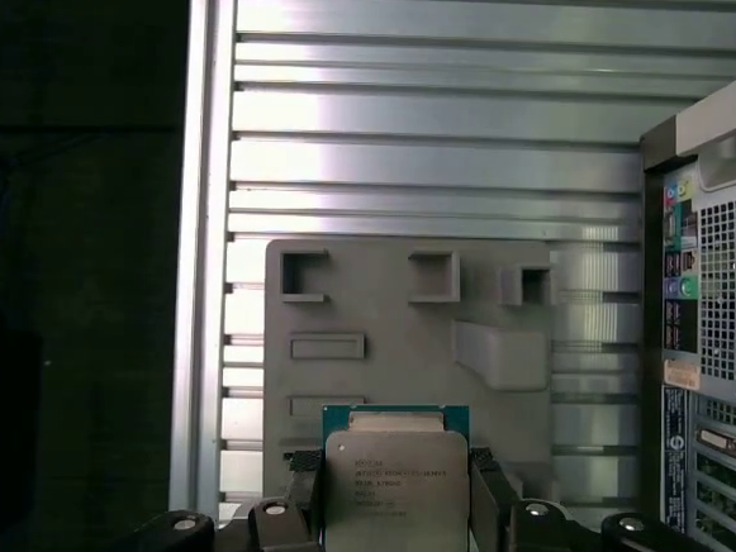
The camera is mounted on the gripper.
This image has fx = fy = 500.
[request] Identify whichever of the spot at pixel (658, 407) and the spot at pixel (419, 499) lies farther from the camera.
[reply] the spot at pixel (658, 407)
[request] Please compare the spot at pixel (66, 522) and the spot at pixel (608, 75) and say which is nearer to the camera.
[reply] the spot at pixel (608, 75)
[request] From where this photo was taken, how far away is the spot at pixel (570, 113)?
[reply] 39.9 centimetres
